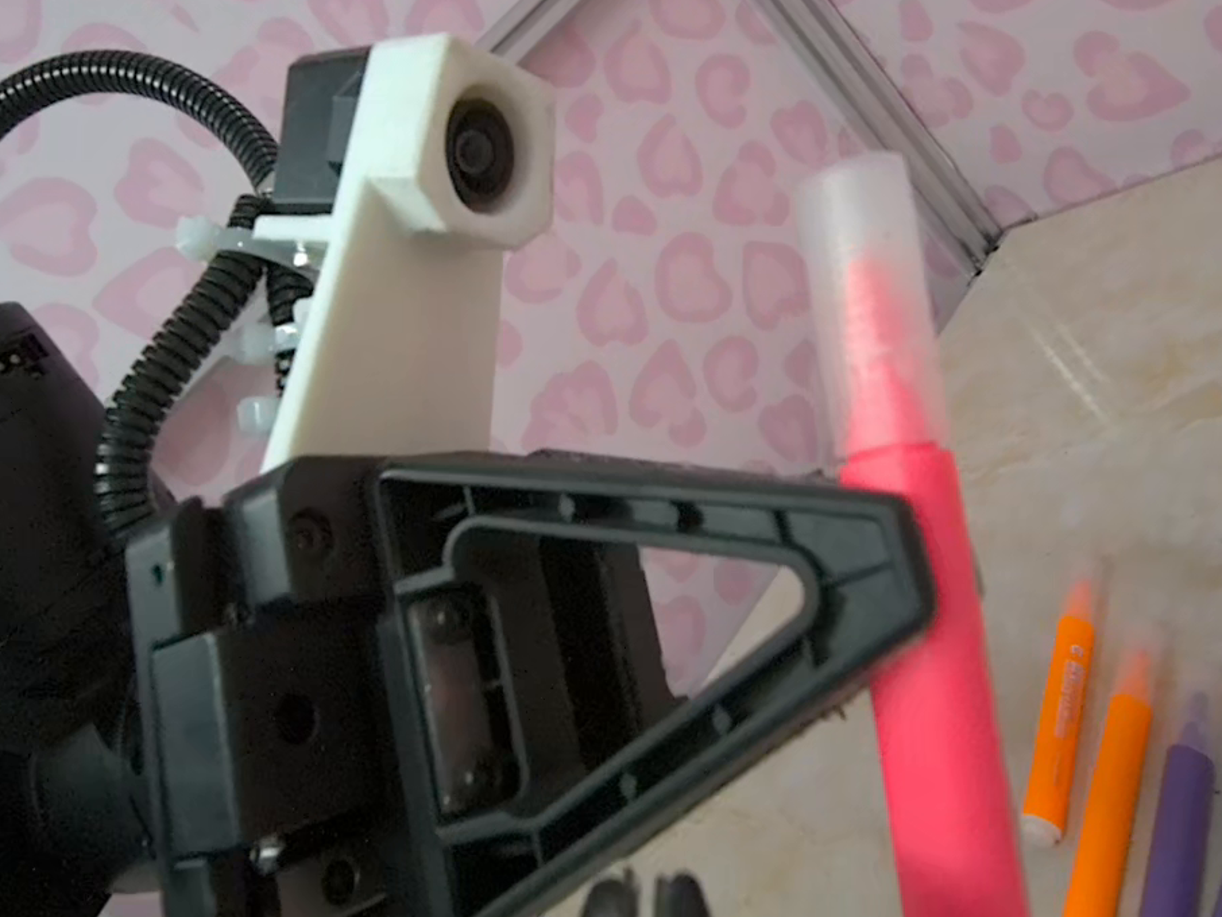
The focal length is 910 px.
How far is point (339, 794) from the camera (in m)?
0.129
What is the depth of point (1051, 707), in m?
0.378
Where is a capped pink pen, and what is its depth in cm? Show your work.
Location: (943, 722)
Endpoints: (873, 702), (990, 683)
Size in pixels = √((990 − 873)² + (702 − 683)²) = 119 px
Real size ≈ 1.4 cm
Distance = focal length × real size / size in pixels = 910 × 1.4 / 119 = 10.7 cm
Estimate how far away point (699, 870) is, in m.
0.494
